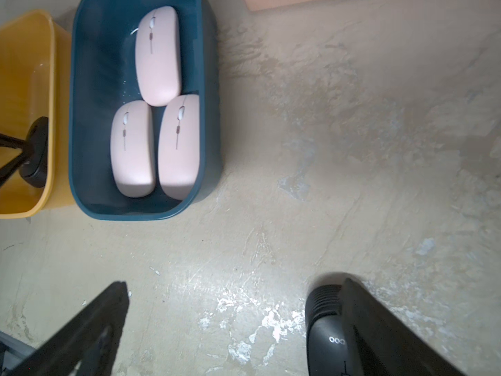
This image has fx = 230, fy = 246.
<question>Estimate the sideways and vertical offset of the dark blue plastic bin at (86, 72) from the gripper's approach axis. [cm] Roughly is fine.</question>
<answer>left by 17 cm, up by 6 cm</answer>
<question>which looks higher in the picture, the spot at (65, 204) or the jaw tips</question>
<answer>the spot at (65, 204)</answer>
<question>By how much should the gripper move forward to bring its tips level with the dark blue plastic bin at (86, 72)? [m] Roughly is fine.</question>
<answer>0.23 m</answer>
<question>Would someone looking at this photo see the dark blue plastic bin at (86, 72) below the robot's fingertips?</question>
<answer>no</answer>
